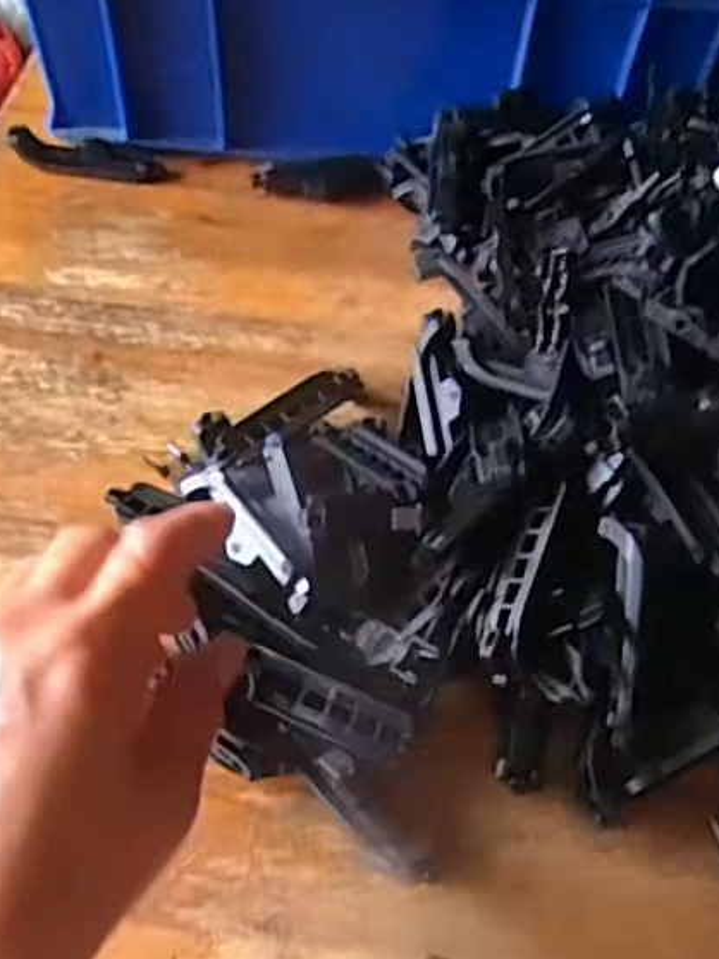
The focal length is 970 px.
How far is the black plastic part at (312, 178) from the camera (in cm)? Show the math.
Opposite edges: (252, 184), (385, 176)
Real span: about 6.7 cm
Span in pixels = sqrt((385 - 252)^2 + (184 - 176)^2) = 133 px
Depth = focal length * real span / span in pixels = 970 * 6.7 / 133 = 48.9 cm
